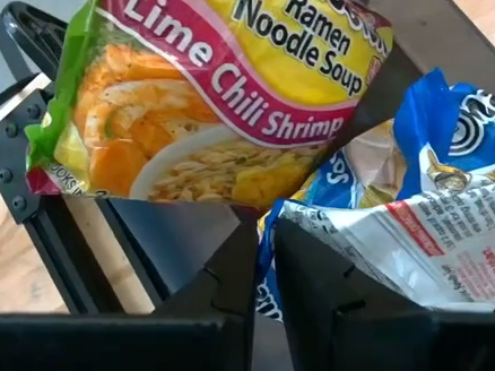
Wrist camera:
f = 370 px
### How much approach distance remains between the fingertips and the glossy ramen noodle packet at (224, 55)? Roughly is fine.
Approx. 1 centimeter

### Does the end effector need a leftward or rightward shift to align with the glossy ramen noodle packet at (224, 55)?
Left

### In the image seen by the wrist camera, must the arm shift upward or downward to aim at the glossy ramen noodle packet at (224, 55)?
Up

